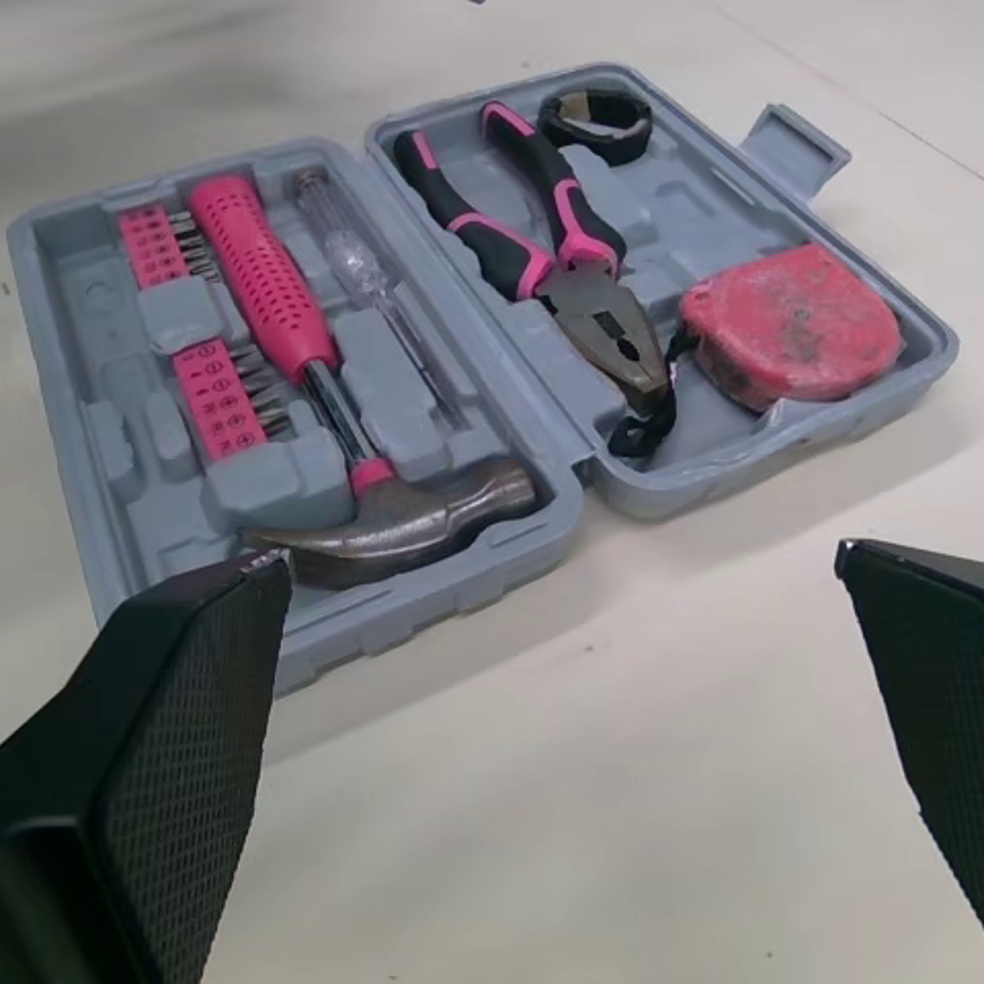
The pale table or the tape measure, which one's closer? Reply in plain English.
Of the tape measure and the pale table, the lower depth value goes to the pale table.
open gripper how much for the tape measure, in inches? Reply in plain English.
To fit around the tape measure, the fingers should spread 2.3 inches.
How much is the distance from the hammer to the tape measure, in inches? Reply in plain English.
Taking depth into account, the hammer and the tape measure are 6.1 inches apart.
